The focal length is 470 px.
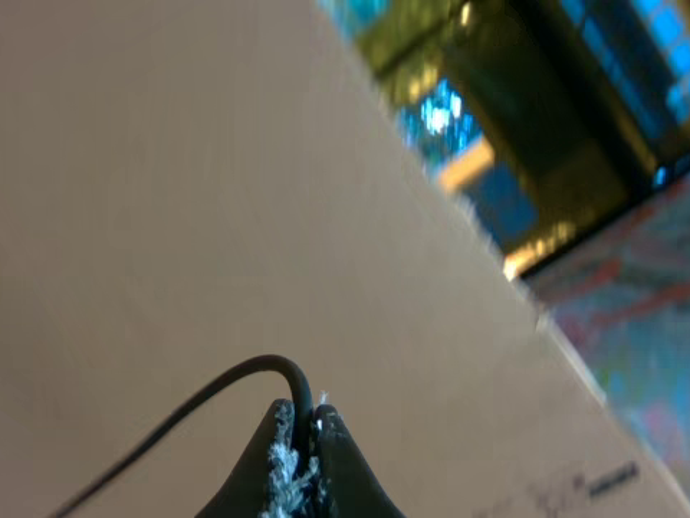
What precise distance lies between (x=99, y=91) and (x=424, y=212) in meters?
0.352

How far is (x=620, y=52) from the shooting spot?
225.0cm

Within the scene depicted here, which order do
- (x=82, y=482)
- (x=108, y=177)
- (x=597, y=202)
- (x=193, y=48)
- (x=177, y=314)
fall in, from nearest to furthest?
(x=193, y=48) → (x=108, y=177) → (x=177, y=314) → (x=82, y=482) → (x=597, y=202)

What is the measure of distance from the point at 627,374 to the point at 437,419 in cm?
110.5

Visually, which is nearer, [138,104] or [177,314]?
[138,104]

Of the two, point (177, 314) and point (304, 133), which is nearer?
point (304, 133)

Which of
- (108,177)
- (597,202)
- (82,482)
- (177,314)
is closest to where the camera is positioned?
(108,177)

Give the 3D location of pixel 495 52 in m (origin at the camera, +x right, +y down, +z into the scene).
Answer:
(0.727, -1.006, 2.324)

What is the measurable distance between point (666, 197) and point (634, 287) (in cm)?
55.9

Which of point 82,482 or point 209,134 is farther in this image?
point 82,482

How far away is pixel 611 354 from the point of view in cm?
150.2

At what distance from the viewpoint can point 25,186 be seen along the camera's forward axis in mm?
469

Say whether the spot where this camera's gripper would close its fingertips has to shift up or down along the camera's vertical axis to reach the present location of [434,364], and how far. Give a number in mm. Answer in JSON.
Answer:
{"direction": "down", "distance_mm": 88}

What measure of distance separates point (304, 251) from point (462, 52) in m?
2.174

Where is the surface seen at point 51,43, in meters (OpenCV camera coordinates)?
(-0.288, -0.211, 0.434)

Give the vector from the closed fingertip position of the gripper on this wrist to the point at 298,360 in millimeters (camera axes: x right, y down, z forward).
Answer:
(-47, 83, 443)

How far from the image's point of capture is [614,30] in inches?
87.65

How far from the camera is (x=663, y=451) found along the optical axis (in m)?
1.168

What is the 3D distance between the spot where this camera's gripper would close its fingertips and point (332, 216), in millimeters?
407

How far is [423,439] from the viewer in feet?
1.881

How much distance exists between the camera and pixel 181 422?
0.556m

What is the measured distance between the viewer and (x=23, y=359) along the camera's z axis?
522mm

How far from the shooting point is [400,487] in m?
0.592

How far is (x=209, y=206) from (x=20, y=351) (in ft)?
0.957

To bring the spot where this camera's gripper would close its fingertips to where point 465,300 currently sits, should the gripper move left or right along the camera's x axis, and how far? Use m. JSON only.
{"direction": "right", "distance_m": 0.139}

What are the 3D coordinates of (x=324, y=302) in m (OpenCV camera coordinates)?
(-0.024, 0.049, 0.520)

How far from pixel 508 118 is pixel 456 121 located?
25.3cm
